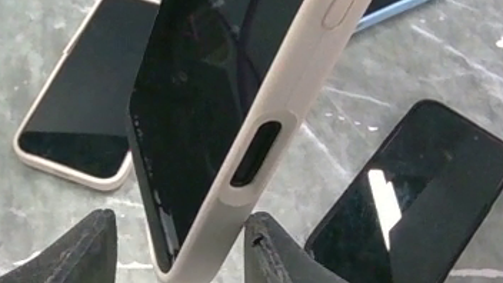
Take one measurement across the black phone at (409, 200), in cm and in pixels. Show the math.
Real size ≈ 7.5 cm
Opposite edges: (361, 169), (469, 240)
Size in the image = √((469 - 361)² + (240 - 169)²) = 129 px
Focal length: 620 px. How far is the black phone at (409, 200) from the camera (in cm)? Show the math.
Depth = focal length × real size / size in the image = 620 × 7.5 / 129 = 36.0 cm
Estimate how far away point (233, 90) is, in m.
0.13
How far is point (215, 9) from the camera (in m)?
0.14
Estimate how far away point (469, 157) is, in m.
0.40
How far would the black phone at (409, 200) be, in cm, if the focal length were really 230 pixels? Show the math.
Depth = focal length × real size / size in the image = 230 × 7.5 / 129 = 13.4 cm
